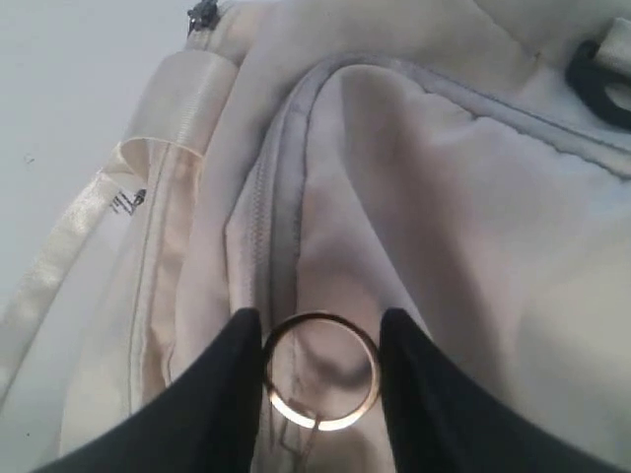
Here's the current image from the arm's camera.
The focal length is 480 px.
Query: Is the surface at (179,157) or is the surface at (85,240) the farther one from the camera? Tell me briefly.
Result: the surface at (85,240)
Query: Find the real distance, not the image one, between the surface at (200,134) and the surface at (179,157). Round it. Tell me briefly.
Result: Looks like 1cm.
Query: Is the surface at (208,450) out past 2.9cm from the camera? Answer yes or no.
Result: Yes.
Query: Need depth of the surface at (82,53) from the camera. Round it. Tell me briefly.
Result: Looks like 31cm.
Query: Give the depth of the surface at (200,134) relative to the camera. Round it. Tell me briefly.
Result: Around 15cm.
